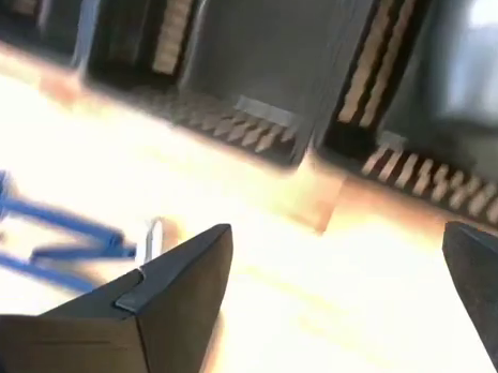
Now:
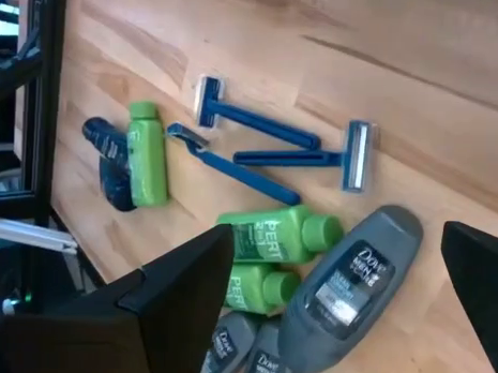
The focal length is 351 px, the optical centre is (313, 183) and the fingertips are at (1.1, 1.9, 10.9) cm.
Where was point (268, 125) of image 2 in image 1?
[65, 219]
